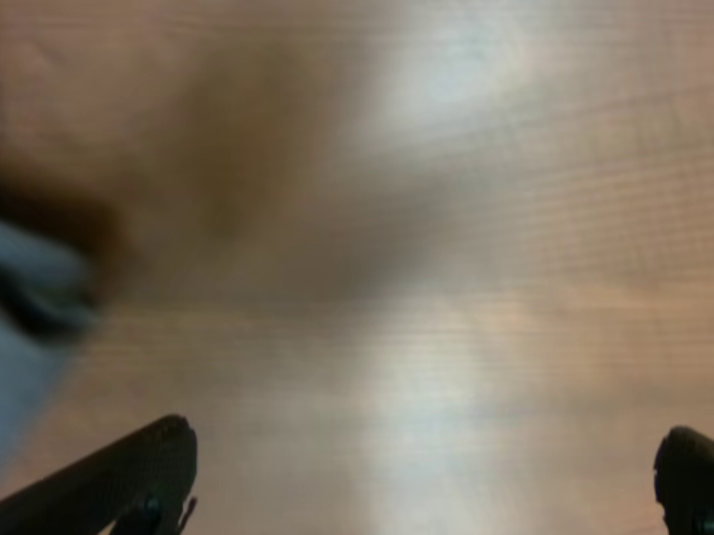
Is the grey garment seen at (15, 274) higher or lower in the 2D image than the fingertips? higher
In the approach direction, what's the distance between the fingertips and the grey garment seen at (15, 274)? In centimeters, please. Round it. roughly 13 cm
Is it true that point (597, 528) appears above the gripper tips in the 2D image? no
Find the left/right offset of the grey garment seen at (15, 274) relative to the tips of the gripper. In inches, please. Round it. left 8 in
